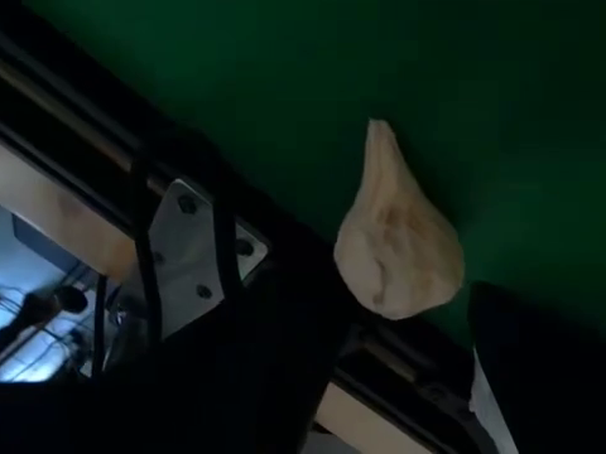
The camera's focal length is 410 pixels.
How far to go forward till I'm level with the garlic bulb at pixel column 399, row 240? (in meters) 0.035
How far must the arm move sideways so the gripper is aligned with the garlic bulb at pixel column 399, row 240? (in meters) right by 0.010
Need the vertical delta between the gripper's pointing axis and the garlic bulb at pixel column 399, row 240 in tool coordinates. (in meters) up by 0.004
